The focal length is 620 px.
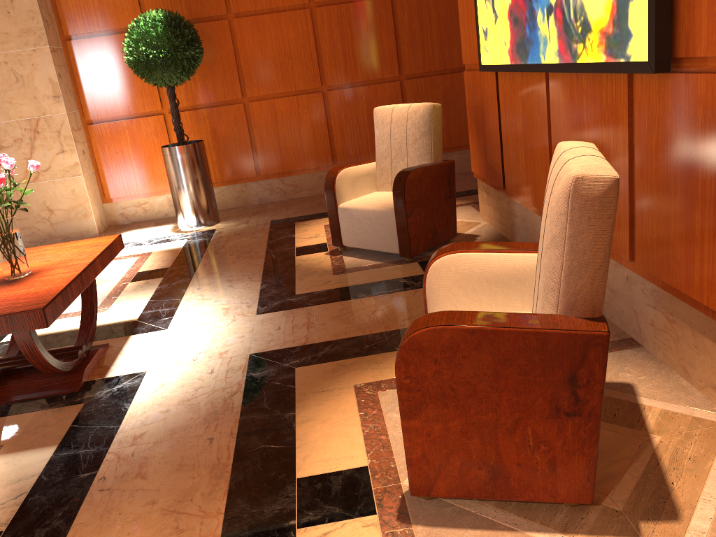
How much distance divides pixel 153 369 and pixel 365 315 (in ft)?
3.61

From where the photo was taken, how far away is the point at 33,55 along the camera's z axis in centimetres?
562

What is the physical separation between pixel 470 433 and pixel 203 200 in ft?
14.6

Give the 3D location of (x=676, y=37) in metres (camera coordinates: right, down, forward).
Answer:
(1.02, -0.66, 1.99)

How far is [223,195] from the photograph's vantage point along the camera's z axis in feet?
21.3

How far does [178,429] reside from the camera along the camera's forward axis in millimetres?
2462

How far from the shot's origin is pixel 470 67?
14.5ft

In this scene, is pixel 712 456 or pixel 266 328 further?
pixel 266 328

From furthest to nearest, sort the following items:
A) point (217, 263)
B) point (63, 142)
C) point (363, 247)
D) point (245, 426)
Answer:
point (63, 142), point (217, 263), point (363, 247), point (245, 426)

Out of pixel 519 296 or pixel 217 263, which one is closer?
pixel 519 296

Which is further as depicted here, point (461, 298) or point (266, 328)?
point (266, 328)

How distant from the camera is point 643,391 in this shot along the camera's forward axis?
7.50ft

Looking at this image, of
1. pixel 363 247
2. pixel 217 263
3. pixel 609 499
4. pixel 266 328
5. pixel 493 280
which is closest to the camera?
pixel 609 499

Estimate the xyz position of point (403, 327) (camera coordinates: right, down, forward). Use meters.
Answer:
(0.23, 0.42, 3.10)

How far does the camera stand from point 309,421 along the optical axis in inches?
94.2

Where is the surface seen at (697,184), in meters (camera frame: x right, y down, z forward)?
(1.10, -0.19, 2.00)

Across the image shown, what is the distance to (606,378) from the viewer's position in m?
2.40

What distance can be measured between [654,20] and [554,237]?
87cm

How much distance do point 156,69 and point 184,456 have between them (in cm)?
396

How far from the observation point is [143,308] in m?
3.89

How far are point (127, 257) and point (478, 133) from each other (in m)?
3.00

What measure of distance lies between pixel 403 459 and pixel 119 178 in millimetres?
5124

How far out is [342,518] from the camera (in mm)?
1858
